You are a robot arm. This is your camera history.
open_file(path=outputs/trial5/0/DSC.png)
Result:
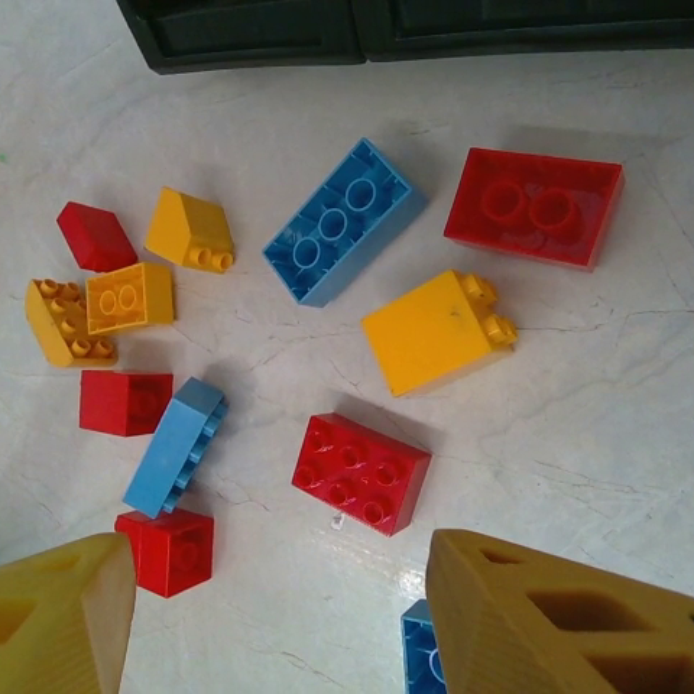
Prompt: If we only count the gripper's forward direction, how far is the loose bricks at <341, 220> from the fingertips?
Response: 16.8 cm

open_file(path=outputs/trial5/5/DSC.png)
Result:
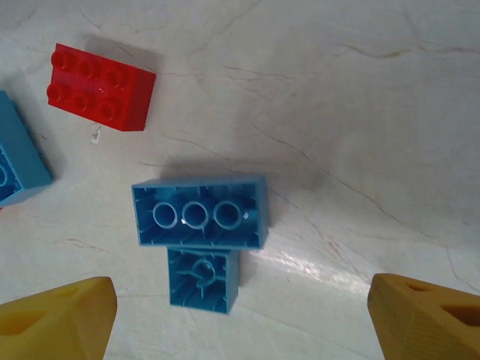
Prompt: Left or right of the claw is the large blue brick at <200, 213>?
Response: Left

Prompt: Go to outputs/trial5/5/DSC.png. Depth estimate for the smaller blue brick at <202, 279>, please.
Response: 15.3 cm

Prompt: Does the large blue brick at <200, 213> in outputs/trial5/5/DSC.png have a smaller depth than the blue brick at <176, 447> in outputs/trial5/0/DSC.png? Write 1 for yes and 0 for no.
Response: 1

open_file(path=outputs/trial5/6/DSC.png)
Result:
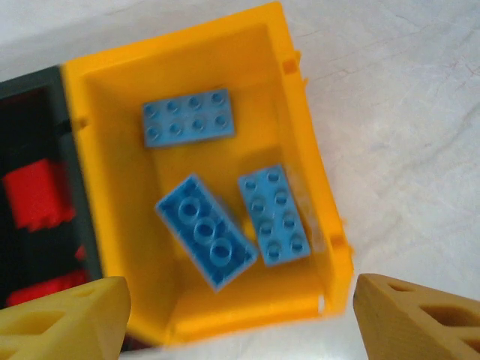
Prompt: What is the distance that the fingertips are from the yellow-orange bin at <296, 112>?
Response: 9.0 cm

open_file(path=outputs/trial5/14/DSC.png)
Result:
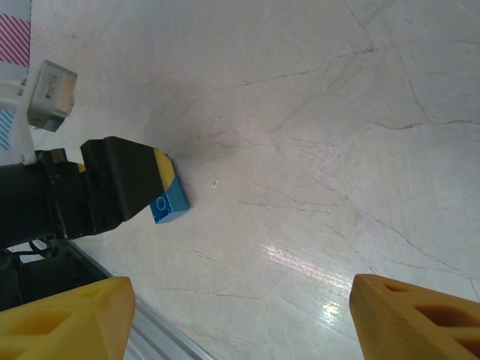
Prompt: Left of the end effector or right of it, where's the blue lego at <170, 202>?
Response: Left

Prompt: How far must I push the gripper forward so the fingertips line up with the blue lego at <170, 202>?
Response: 17.2 cm

